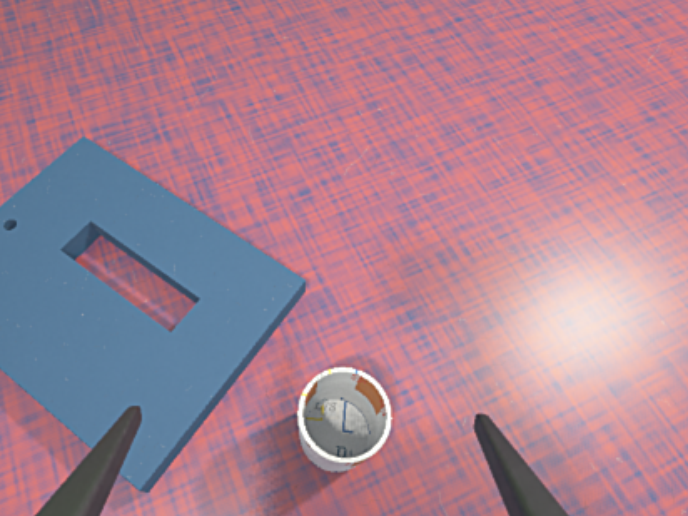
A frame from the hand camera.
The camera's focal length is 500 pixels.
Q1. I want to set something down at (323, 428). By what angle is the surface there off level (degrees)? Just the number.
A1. 0

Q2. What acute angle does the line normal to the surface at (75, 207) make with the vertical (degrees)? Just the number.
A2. 0

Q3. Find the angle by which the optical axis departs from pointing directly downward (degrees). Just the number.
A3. 28

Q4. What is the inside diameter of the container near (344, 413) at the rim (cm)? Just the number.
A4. 4

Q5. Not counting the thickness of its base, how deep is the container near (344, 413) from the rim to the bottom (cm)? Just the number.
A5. 6

